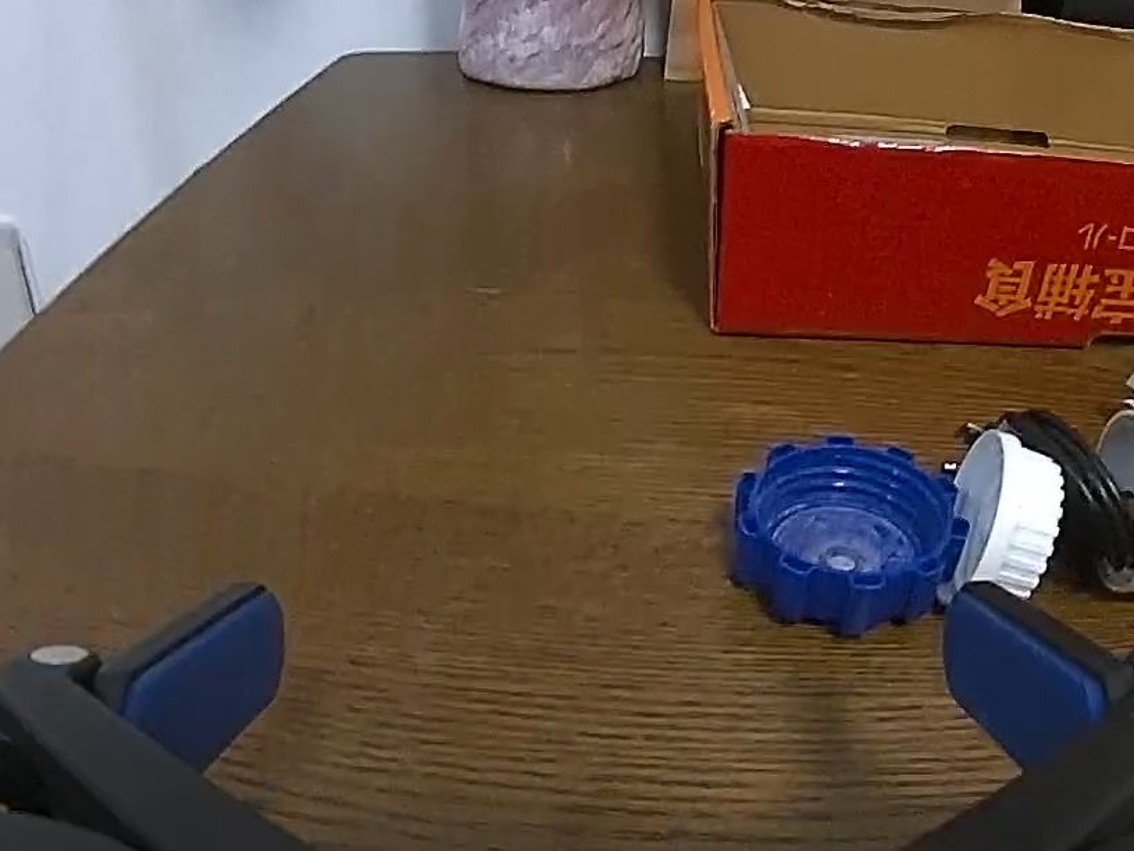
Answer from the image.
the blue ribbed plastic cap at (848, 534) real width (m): 0.05
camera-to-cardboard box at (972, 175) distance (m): 0.31
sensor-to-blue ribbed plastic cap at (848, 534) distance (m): 0.24
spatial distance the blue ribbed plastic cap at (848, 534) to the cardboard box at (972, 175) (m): 0.13
